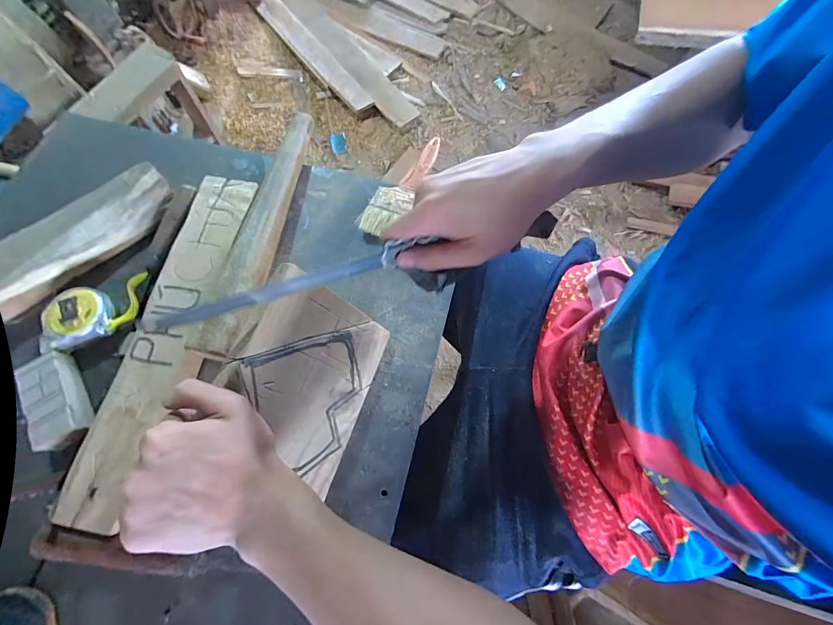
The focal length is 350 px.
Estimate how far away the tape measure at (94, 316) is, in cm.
41.9
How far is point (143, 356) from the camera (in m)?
0.377
